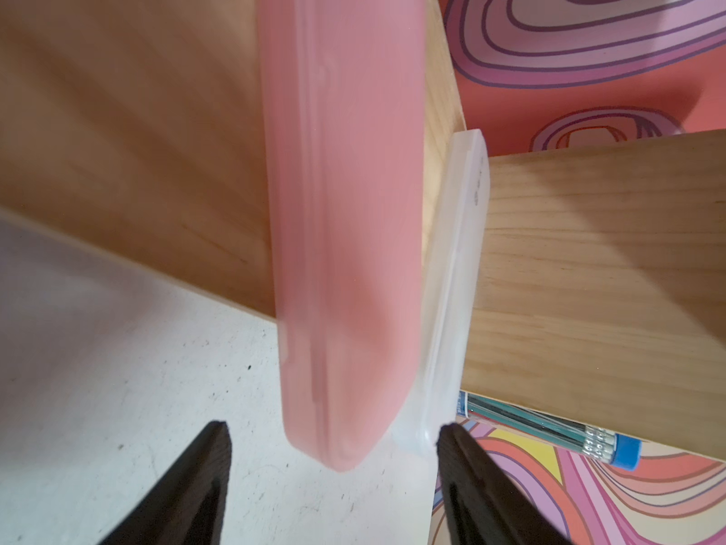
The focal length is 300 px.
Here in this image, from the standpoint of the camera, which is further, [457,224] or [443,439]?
[457,224]

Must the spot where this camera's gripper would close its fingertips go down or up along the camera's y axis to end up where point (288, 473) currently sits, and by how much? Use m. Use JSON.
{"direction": "down", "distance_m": 0.072}

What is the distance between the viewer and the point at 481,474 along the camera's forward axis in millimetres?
74

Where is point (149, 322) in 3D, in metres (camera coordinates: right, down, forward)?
(-0.085, 0.019, 0.116)

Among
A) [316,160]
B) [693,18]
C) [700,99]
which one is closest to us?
[316,160]

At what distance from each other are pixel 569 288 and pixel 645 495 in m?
0.46

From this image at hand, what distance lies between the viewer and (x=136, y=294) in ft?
0.36

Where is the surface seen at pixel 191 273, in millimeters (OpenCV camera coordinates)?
(-38, 0, 64)

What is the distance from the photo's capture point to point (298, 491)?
20.6 centimetres

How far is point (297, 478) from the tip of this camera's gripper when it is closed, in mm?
140

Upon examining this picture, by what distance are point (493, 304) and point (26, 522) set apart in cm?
26.4

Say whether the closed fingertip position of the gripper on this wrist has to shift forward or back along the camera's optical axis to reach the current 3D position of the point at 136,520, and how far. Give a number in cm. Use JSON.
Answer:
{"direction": "back", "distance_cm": 3.6}

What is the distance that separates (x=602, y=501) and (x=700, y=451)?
0.43 metres

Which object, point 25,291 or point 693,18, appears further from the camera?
point 693,18

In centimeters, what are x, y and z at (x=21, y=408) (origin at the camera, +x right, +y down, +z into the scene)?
(-10.4, 3.9, 8.6)

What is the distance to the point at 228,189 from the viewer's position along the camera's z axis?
0.231ft

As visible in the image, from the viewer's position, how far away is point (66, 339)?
0.09 metres

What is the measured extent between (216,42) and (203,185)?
0.099 feet

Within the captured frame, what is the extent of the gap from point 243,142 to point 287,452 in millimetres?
183

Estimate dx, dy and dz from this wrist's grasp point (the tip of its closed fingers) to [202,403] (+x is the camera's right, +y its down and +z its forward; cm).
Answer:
(-6.9, 0.9, 4.3)

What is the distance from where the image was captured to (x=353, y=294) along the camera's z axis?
0.09 meters

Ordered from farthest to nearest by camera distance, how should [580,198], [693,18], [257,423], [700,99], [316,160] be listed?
[700,99]
[693,18]
[580,198]
[257,423]
[316,160]

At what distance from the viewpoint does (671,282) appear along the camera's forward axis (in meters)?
0.21

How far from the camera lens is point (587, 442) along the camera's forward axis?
0.924 feet

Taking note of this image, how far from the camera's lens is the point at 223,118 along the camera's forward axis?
0.07 meters

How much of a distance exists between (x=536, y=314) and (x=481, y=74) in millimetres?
255

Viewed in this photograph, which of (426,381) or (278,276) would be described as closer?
(278,276)
